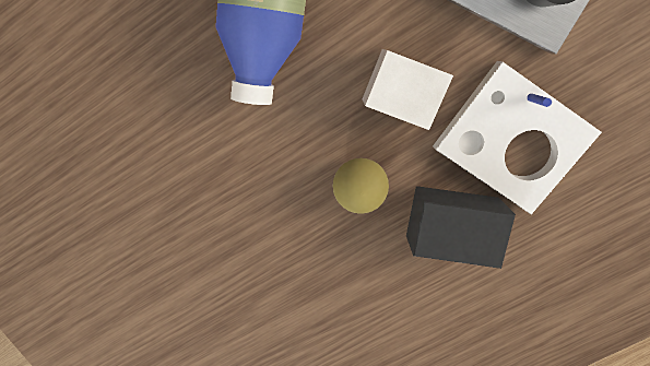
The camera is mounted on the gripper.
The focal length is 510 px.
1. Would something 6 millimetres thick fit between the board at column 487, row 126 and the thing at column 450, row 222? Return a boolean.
false
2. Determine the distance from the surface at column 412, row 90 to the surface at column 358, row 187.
78 millimetres
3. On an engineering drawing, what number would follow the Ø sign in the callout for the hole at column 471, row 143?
19 millimetres
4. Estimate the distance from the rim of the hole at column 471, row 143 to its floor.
7 millimetres
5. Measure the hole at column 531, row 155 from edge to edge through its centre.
39 millimetres
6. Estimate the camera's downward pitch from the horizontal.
74°
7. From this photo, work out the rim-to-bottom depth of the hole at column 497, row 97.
6 millimetres
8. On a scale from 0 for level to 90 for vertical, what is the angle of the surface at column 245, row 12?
12°
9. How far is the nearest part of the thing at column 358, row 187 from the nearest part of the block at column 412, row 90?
39 millimetres
